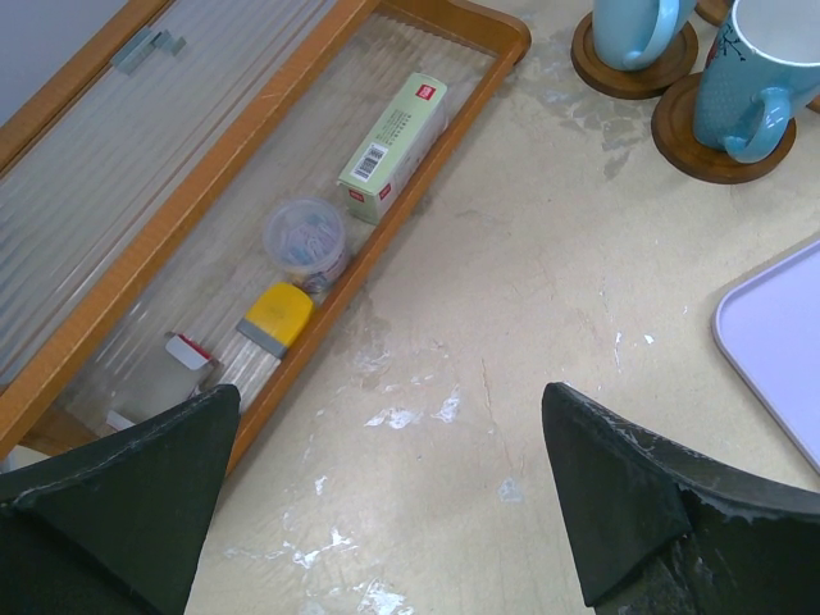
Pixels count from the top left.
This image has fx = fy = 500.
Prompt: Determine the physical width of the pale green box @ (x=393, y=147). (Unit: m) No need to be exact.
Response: About 0.05 metres.

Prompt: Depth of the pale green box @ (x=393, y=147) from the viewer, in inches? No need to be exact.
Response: About 15 inches.

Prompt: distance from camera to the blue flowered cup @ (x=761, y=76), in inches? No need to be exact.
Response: About 13 inches.

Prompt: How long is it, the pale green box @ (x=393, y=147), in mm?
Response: About 124 millimetres.

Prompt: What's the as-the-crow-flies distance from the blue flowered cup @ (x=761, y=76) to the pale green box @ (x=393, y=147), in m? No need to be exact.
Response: About 0.25 metres.

